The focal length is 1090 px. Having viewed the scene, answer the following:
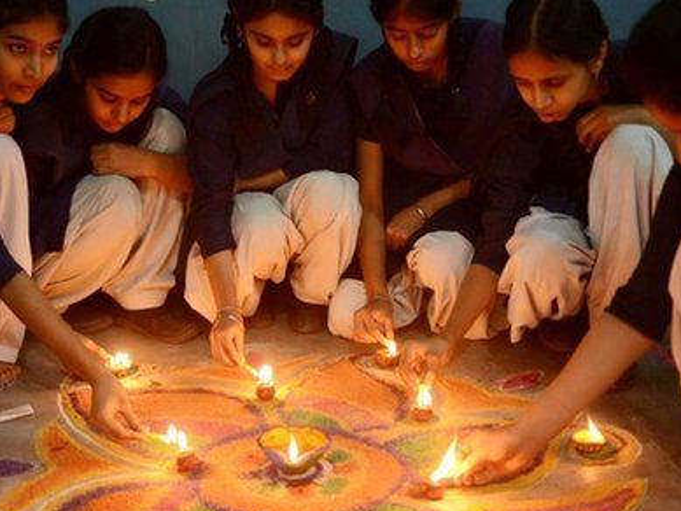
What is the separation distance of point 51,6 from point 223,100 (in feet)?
2.37

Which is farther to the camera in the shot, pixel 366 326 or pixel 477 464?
pixel 366 326

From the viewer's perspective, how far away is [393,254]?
3.87 metres

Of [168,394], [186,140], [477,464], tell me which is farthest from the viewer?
[186,140]

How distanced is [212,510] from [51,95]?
1.73m

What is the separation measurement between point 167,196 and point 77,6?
1069 millimetres

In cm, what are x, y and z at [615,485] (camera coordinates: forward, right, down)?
(274, 69, 58)

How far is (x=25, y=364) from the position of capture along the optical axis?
11.4 feet

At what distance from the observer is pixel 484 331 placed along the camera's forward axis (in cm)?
361

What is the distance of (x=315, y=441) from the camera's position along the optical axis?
276 cm

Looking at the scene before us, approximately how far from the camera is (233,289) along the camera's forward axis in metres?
3.55

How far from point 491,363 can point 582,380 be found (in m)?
0.92

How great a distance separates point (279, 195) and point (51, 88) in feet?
2.85

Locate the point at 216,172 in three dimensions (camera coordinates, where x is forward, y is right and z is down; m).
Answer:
(3.68, -0.42, -0.28)

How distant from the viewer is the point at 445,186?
3.86 metres

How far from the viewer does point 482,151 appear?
3.70 m

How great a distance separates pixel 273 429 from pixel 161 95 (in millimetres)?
1669

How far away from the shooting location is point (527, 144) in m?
3.52

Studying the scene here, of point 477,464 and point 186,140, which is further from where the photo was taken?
point 186,140

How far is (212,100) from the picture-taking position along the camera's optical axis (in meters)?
3.74

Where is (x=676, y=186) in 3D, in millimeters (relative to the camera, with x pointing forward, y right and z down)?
(2617, 802, -165)

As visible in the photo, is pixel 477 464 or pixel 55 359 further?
pixel 55 359

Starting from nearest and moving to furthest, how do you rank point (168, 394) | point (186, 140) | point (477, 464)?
point (477, 464), point (168, 394), point (186, 140)
